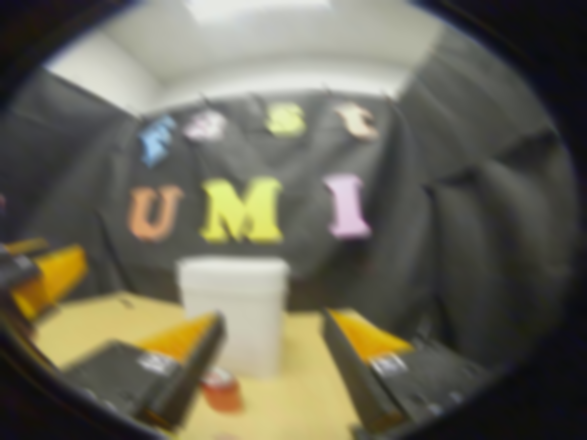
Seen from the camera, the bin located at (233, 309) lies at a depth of 30 cm.
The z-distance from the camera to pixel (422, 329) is 70 cm.
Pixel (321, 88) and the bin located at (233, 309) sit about 139 cm from each other.
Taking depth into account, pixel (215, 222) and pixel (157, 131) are 88 cm apart.
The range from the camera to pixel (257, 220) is 84 cm.
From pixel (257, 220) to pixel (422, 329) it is 101 cm.
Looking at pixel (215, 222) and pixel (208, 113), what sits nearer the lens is pixel (215, 222).
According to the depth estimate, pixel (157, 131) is 98 cm from the camera.
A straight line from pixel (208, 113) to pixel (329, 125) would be 74 cm long.
